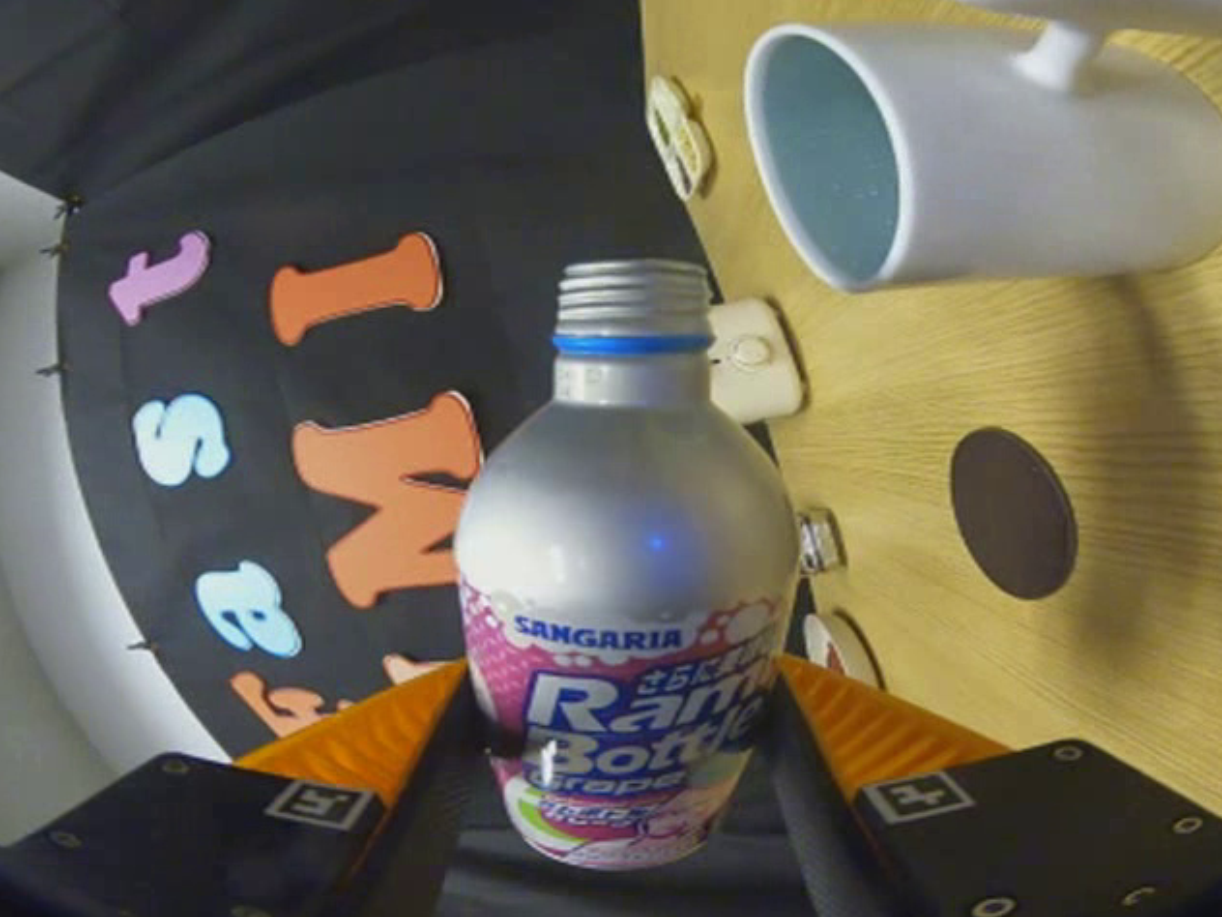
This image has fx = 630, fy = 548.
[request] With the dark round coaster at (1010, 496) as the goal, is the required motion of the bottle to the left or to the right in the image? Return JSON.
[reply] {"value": "right"}
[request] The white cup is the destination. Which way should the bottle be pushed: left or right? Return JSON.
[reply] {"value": "right"}
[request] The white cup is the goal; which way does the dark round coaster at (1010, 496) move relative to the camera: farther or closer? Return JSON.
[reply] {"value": "closer"}
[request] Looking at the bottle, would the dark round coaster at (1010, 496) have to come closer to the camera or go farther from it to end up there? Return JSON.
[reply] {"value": "closer"}
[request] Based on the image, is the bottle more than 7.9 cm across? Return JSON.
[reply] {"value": false}
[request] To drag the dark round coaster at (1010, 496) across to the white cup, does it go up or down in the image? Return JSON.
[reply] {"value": "up"}
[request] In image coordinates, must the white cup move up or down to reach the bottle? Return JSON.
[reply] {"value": "down"}
